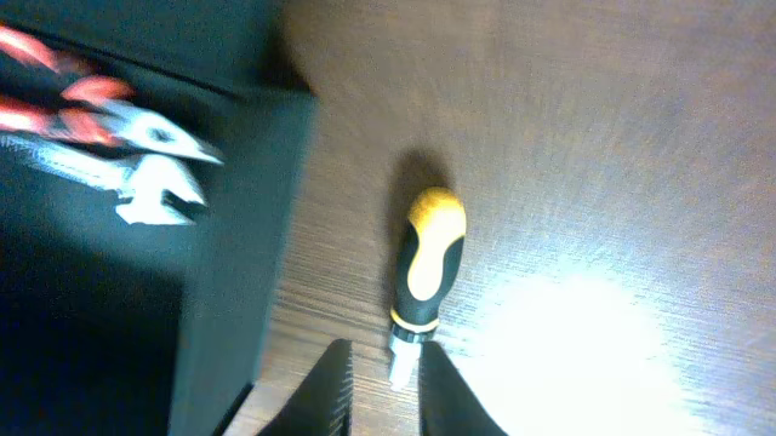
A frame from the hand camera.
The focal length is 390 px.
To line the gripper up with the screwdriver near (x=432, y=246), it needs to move 2.0 cm right.
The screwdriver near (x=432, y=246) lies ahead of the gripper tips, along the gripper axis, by 8.0 cm.
